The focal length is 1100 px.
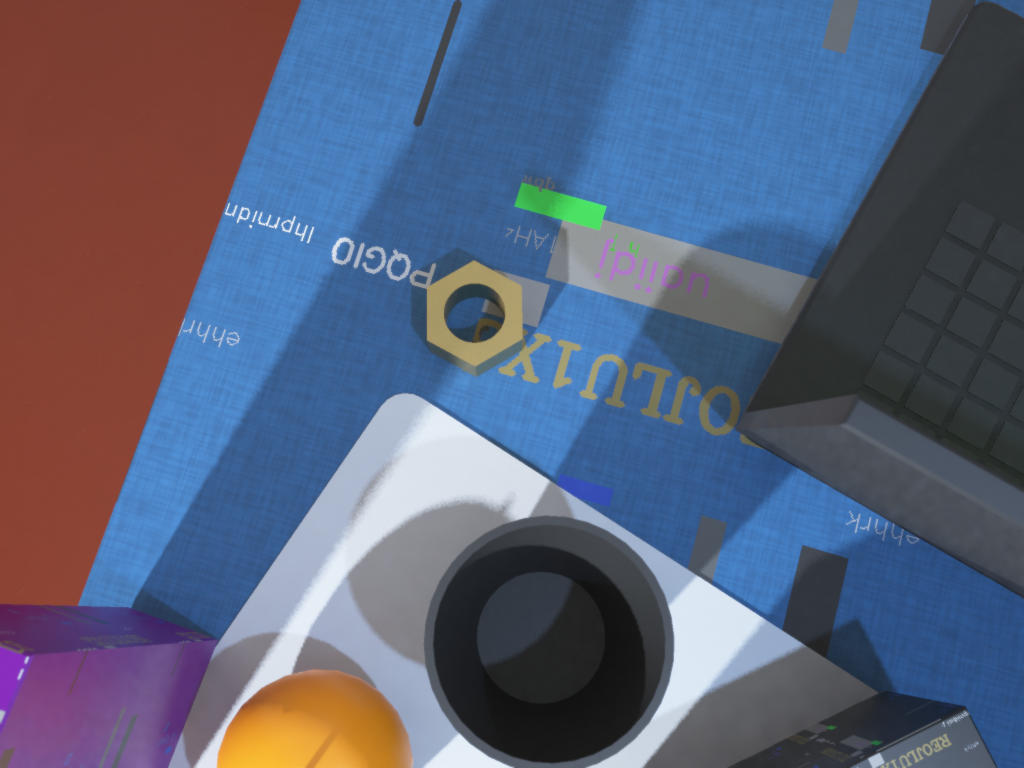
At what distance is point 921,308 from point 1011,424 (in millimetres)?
58

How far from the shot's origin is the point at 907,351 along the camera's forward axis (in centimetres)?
45.0

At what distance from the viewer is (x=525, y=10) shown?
0.495 metres

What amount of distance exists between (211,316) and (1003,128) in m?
0.347

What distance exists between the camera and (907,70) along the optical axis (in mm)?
490

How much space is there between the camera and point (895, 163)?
0.468 m

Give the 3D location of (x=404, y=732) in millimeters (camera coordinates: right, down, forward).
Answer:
(-39, 125, 395)

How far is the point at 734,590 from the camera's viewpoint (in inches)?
17.43

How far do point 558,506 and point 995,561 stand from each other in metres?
0.166

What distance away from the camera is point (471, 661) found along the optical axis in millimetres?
412

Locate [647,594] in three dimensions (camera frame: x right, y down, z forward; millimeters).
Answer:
(45, 70, 365)

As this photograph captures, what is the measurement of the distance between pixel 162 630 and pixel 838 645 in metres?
0.261

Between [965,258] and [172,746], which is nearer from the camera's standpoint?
[172,746]

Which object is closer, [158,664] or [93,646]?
[93,646]

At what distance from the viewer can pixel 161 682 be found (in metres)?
0.378

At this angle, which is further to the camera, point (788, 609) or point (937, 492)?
point (788, 609)

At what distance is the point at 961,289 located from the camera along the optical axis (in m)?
0.457
